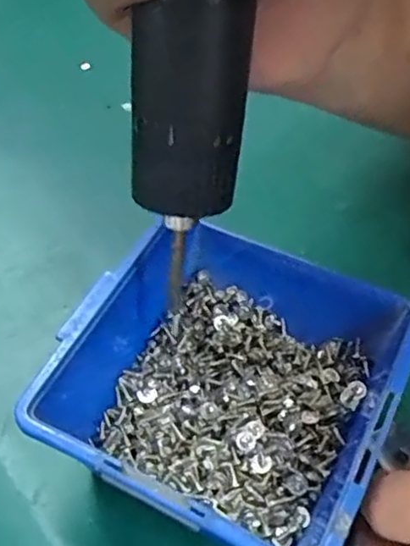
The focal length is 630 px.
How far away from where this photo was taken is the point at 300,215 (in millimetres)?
337

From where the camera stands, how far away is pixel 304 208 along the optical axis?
0.338 meters

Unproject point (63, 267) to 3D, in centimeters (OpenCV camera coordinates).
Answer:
(-7.3, -0.3, 32.2)

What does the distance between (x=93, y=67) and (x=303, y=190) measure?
0.596ft

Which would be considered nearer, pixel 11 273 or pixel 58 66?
pixel 11 273

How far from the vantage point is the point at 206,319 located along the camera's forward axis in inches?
10.85

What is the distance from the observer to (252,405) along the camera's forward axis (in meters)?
0.249

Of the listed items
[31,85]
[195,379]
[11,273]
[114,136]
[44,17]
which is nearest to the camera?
[195,379]

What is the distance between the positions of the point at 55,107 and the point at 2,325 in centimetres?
17.1

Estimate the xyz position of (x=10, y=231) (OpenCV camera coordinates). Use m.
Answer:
(-0.106, -0.023, 0.337)

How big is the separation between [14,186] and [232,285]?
0.517 feet

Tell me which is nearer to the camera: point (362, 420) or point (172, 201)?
point (172, 201)

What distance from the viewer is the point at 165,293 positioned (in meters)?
0.269

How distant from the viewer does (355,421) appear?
241mm

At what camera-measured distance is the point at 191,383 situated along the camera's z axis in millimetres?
265

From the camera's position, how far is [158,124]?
0.589 feet

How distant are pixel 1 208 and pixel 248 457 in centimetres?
20.2

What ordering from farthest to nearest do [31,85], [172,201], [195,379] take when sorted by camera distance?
[31,85] → [195,379] → [172,201]

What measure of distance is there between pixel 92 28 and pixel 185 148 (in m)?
0.321

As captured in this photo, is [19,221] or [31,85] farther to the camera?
[31,85]

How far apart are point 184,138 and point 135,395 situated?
0.120 meters

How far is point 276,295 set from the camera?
10.97 inches

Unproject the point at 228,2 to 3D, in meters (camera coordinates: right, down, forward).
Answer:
(0.006, -0.071, 0.166)
